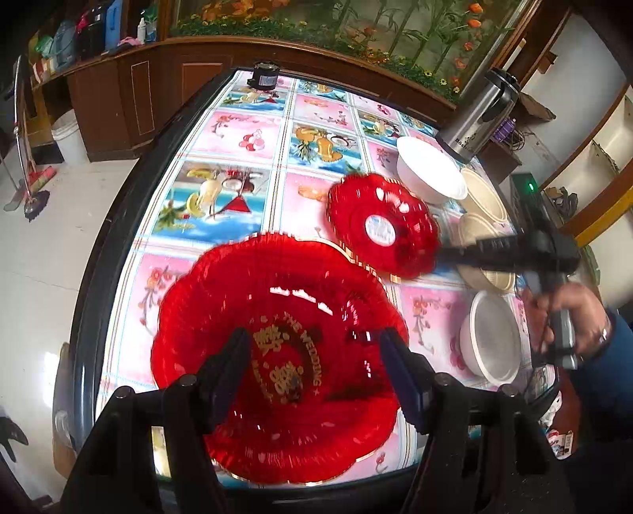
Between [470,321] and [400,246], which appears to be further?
[400,246]

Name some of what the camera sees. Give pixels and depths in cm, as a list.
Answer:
- patterned tabletop (237, 138): 31.7 cm
- steel kettle (483, 115): 40.6 cm
- large red plate (277, 356): 19.8 cm

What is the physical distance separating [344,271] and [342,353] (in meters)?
0.08

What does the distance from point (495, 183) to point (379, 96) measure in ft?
2.86

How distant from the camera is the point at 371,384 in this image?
0.651 ft

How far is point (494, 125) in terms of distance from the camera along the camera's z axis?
0.41m

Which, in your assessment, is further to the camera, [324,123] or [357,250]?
[324,123]

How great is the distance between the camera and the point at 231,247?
190mm

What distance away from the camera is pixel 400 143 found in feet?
1.15

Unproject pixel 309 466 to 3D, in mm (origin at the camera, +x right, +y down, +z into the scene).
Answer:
(-4, 137, 125)

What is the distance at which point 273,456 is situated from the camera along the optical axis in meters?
0.12

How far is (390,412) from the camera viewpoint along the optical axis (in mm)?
161

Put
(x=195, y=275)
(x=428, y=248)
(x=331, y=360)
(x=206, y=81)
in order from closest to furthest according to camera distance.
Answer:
(x=195, y=275) → (x=331, y=360) → (x=428, y=248) → (x=206, y=81)

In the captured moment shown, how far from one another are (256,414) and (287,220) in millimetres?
202

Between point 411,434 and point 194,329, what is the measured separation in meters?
0.23

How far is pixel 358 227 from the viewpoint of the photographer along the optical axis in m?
0.29

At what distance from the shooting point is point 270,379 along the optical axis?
7.33 inches

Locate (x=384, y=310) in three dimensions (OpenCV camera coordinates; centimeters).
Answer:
(6.0, 4.0, 20.7)
